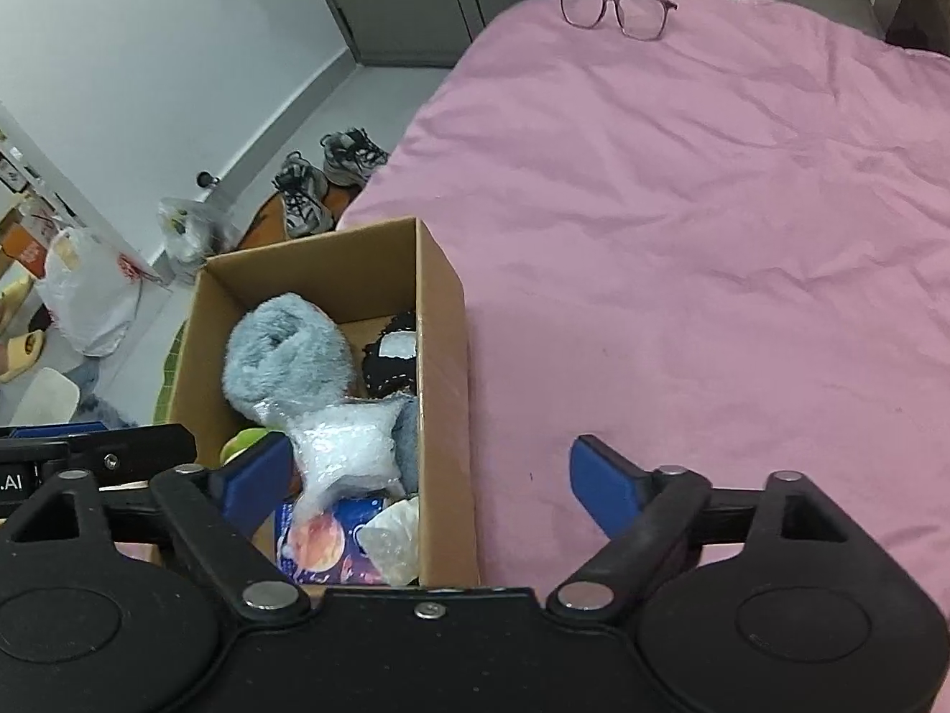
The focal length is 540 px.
How much distance separates the camera from the fluffy grey-blue plush located at <288, 358>? A rough figure will do.
30 cm
I'd like to know the width of the fluffy grey-blue plush located at <288, 358>. A rough figure will do.
8 cm
If you measured straight from the white bag located at <88, 296> to the cardboard box located at <371, 274> with a ruler, what would you get? A rough figure will do.
115 cm
Tell me the distance from the viewpoint to the white bag located at <88, 296>. A rough figure will do.
115 cm
